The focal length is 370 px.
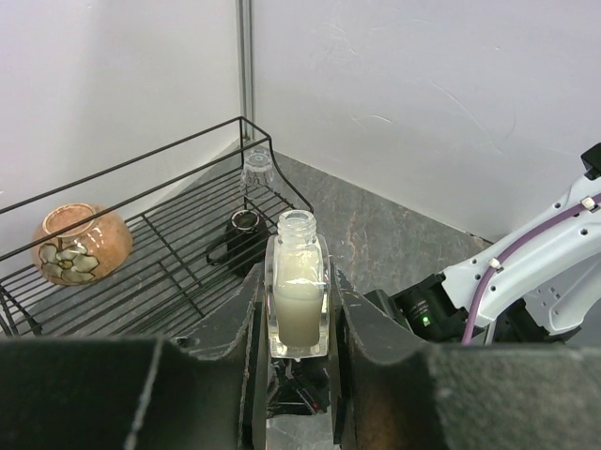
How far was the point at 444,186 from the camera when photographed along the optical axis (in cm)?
85.6

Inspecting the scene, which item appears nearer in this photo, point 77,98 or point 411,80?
point 77,98

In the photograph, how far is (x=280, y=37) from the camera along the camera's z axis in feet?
2.716

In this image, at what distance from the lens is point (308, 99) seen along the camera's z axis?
0.894m

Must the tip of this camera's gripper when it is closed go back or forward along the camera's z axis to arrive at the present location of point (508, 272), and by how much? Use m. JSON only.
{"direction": "forward", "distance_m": 0.209}

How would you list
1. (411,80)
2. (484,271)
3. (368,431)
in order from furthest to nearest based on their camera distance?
(411,80) → (484,271) → (368,431)

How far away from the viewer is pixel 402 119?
0.806 m

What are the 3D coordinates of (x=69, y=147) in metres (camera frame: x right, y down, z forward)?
(-0.392, -0.131, 0.602)

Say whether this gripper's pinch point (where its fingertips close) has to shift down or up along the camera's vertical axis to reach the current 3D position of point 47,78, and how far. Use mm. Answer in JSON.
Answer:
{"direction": "up", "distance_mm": 235}

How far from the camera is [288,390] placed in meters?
0.447

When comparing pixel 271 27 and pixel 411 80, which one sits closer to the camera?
pixel 411 80

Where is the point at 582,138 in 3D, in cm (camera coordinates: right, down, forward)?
(50.0, -16.0, 65.7)

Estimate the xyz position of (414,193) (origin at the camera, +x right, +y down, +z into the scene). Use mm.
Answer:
(268, -81, 909)

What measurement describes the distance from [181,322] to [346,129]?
1.876ft

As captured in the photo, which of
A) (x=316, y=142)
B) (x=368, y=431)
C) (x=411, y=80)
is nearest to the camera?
(x=368, y=431)

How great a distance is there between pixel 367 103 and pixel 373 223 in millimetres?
271

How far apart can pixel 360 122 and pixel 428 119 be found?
159mm

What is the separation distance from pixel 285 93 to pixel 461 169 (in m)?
0.456

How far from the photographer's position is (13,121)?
0.514m

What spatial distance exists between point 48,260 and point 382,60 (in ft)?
2.241

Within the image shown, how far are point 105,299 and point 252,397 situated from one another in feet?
2.163

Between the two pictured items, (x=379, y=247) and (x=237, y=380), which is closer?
(x=237, y=380)

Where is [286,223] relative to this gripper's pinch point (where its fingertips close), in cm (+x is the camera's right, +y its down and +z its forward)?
(-0.4, -1.9, -3.3)

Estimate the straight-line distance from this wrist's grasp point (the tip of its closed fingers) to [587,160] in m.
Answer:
0.330

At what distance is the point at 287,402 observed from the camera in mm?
465

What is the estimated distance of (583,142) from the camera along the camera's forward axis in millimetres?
660

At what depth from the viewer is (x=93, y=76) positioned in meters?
0.589
